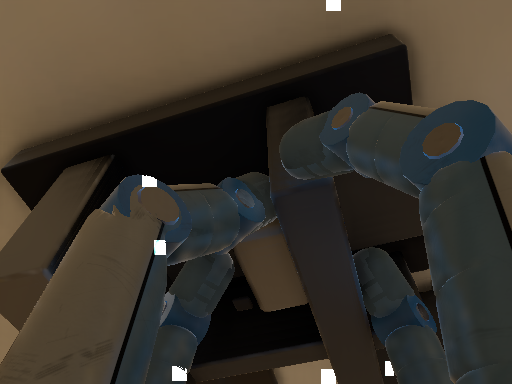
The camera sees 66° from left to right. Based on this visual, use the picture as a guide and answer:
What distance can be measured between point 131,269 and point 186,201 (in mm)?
27

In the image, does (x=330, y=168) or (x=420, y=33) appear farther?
(x=420, y=33)

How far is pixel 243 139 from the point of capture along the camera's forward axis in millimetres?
186

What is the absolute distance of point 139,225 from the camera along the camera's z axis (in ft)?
0.237

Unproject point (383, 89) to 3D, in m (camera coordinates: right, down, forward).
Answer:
(0.056, -0.045, 0.172)

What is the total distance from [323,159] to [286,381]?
0.954 feet

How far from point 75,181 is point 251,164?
80mm

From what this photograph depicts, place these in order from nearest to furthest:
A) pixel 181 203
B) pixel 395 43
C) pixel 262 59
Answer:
1. pixel 181 203
2. pixel 395 43
3. pixel 262 59

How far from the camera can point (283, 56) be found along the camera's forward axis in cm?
18.6

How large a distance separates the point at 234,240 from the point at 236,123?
85mm

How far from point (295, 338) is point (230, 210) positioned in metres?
0.123

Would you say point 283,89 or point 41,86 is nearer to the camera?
point 283,89

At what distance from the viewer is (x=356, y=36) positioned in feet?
0.594

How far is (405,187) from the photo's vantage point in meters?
0.079

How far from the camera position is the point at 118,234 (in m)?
0.069

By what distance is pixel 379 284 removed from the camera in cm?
14.2

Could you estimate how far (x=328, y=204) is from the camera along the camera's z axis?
121 millimetres

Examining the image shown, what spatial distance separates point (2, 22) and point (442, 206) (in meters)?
0.200

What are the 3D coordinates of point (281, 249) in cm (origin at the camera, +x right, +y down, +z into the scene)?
(1.1, 2.4, 16.3)

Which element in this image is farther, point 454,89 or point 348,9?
point 454,89

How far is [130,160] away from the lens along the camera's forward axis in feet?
0.631

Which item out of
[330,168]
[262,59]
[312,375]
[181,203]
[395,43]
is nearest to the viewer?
[181,203]

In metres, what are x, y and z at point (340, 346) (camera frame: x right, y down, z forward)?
(0.034, 0.063, 0.161)
